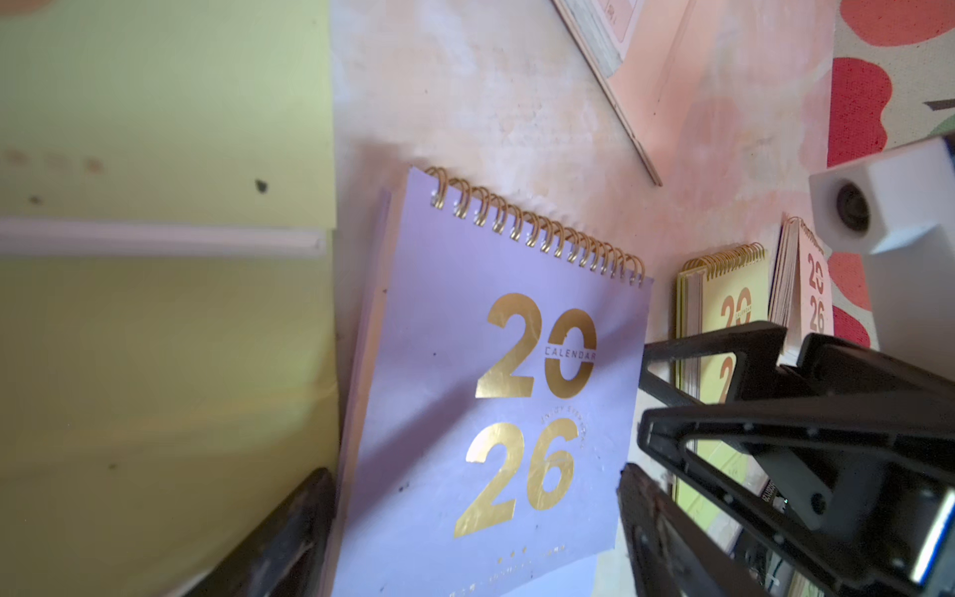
**how far to strafe and how far to raise or lower to aim at the lilac calendar @ [492, 388]**
right 0.7 cm and up 0.8 cm

**Measured only along the gripper's pointing direction, how far away from the fingertips is the lilac calendar @ [492, 388]?
[A] 5.8 cm [B] 1.2 cm [C] 2.7 cm [D] 12.6 cm**
[C] 2.7 cm

